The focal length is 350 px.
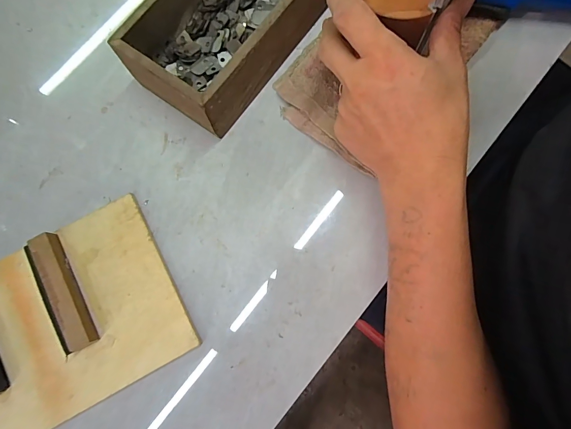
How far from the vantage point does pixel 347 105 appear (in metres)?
0.246

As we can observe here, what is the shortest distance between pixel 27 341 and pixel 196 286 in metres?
0.143

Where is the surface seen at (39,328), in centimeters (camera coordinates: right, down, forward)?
(-20.3, 9.4, 29.0)

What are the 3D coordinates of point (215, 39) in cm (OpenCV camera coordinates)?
(-6.4, -15.9, 32.1)

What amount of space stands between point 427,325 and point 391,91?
153mm

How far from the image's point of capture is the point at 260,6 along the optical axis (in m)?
0.343

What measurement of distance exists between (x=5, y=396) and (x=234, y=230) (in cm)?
22.3

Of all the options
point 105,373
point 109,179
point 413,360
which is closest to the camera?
point 413,360

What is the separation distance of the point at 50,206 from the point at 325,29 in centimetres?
27.9

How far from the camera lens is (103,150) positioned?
33.0 cm

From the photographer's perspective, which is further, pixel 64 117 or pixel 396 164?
pixel 64 117

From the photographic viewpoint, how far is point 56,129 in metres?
0.337

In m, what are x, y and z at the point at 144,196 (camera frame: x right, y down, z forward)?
(-0.127, -0.016, 0.317)

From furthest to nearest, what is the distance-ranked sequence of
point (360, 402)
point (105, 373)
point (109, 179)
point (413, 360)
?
point (360, 402)
point (109, 179)
point (105, 373)
point (413, 360)

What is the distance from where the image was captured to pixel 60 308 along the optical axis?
0.278m

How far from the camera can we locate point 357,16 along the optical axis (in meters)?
0.224

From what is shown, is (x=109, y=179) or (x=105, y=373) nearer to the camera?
(x=105, y=373)

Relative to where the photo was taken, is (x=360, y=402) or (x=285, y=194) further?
(x=360, y=402)

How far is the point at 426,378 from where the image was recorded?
229mm

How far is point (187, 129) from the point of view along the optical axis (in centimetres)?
33.2

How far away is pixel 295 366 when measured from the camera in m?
0.286

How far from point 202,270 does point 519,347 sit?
0.246 metres

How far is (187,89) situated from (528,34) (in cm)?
32.9
